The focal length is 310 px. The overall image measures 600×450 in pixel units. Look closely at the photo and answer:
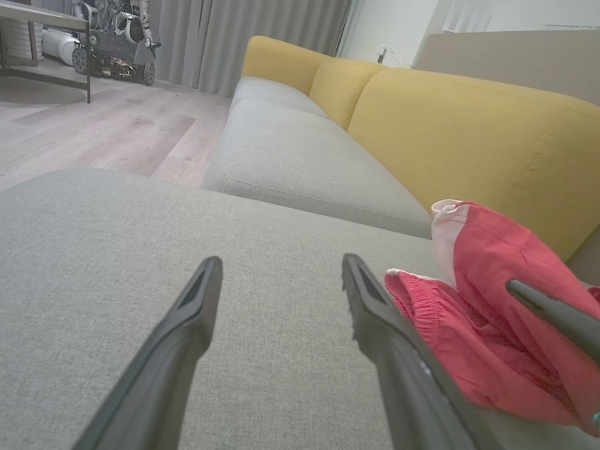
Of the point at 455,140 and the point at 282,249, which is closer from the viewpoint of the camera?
the point at 282,249

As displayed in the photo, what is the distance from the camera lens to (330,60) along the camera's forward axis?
8.009 ft

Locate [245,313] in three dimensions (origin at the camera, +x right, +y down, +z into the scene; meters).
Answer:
(-0.046, 0.075, 0.254)

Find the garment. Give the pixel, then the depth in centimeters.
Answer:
(480, 312), 24.6 centimeters

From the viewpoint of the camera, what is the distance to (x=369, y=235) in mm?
471

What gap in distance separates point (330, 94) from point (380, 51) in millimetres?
571

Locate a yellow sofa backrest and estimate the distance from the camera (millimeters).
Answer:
[442, 124], 905 millimeters

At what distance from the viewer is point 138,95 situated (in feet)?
7.79

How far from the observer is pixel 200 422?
6.90 inches

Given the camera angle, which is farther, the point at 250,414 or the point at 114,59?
the point at 114,59

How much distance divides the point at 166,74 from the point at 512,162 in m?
3.57

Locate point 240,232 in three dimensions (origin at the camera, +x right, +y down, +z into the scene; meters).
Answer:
(-0.071, 0.009, 0.362)

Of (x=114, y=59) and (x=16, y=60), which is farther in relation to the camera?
(x=114, y=59)

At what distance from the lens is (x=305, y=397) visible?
208 mm

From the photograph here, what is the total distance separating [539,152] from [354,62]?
1.60 meters

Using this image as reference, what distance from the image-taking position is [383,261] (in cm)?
39.7

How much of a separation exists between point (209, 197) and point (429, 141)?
743 millimetres

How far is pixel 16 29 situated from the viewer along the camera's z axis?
2.09m

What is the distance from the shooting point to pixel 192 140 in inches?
70.36
